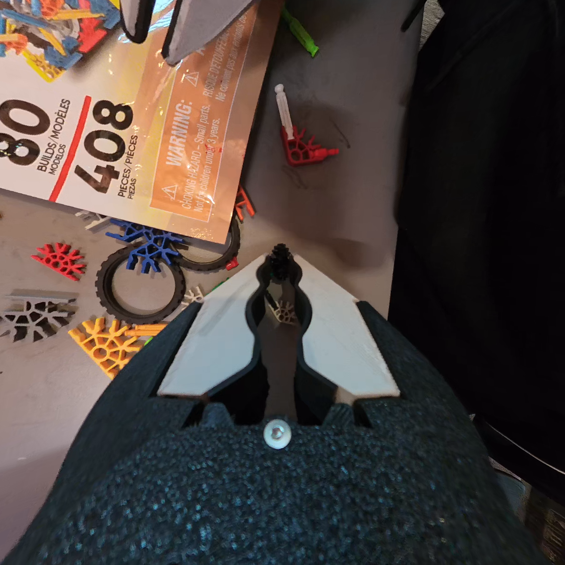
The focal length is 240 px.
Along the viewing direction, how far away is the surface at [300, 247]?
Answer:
16.3 cm
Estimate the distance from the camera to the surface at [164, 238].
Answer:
12.8 cm
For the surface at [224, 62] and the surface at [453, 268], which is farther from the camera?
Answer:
The surface at [453, 268]
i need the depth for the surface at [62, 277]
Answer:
12.9 cm
